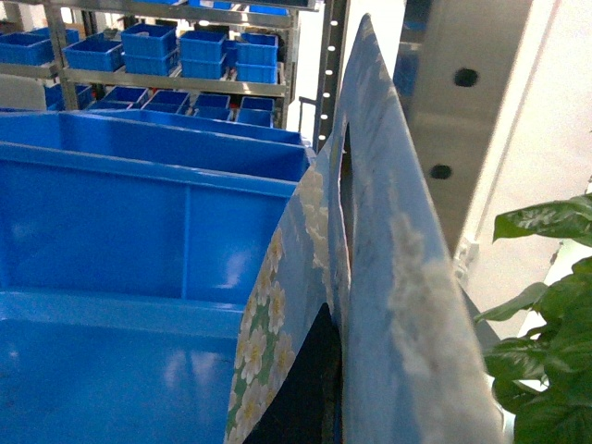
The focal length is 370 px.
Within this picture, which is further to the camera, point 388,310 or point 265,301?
point 265,301

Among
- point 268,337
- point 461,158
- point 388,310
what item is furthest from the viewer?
point 461,158

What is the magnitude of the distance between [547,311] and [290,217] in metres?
0.882

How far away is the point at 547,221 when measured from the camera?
0.763 m

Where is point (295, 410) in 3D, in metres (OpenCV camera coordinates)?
(-0.001, 0.033, 0.067)

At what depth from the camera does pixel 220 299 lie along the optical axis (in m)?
0.397

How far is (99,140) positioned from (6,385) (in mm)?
460

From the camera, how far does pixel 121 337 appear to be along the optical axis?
37.2 cm

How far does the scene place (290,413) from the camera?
0.066 meters

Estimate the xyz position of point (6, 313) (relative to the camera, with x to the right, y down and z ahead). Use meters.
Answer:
(-0.308, 0.088, 0.379)

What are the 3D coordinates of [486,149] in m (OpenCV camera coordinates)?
(0.099, -0.043, 0.198)

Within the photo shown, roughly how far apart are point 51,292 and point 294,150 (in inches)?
17.28

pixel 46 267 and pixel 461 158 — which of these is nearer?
pixel 461 158

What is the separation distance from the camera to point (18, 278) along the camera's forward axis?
0.383 metres

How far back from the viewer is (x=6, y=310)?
379mm

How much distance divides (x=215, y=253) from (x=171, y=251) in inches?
1.73

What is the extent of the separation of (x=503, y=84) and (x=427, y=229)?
0.150 m

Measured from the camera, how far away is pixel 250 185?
1.160ft

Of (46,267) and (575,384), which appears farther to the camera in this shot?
(575,384)

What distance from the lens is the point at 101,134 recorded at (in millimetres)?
648

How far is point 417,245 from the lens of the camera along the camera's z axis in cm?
6.4

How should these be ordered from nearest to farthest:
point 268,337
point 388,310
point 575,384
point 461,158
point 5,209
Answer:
1. point 388,310
2. point 268,337
3. point 461,158
4. point 5,209
5. point 575,384

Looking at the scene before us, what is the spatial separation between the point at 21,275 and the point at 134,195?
15.7cm
